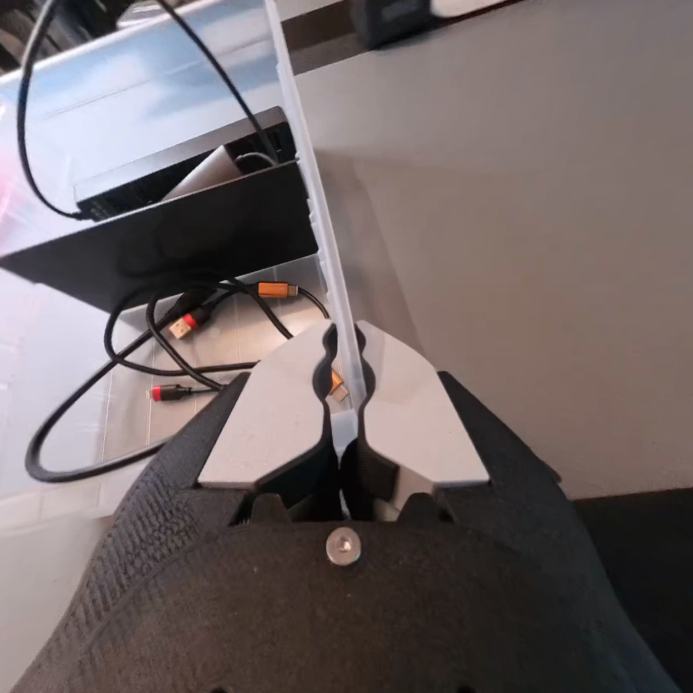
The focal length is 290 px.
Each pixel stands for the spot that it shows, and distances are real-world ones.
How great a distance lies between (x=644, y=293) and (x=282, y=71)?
0.253 metres

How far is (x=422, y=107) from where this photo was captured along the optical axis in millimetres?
270

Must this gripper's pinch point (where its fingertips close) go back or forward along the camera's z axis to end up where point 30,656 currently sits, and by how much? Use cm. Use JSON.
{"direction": "forward", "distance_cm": 2.2}

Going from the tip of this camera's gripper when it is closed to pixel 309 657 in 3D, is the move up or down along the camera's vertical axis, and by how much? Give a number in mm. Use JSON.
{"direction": "down", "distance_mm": 51}

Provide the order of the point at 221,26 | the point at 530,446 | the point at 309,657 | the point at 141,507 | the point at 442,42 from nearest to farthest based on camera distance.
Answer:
the point at 309,657
the point at 141,507
the point at 530,446
the point at 221,26
the point at 442,42

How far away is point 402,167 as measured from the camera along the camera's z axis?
24.7cm

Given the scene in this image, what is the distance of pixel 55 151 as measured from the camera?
0.880ft

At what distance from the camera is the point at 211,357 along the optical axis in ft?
0.693

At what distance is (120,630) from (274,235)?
0.196m

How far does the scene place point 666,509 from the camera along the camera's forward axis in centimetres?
12.5

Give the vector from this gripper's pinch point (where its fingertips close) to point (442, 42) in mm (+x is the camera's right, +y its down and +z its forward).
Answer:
(100, -303, 155)

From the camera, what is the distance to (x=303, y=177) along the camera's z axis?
0.155 m

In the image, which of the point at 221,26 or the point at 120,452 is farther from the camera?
the point at 221,26

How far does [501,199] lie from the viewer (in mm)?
217

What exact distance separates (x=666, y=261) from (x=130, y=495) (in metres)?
0.281

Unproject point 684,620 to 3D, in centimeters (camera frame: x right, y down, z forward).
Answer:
(12.7, 10.3, 10.9)

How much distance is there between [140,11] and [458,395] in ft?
1.664

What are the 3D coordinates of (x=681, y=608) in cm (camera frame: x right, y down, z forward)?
(12.8, 10.0, 11.1)

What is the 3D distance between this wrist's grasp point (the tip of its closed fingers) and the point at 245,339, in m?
0.100

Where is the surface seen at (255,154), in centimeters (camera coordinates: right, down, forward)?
(-6.6, -13.8, 20.9)

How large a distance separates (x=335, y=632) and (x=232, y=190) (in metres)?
0.187

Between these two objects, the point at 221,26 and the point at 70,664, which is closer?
the point at 70,664

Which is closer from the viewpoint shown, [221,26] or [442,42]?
[221,26]

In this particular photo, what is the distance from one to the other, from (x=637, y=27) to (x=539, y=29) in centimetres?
7.8

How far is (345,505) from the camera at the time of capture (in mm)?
161

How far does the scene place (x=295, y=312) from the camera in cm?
21.3

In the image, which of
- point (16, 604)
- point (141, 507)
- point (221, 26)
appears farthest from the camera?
point (221, 26)
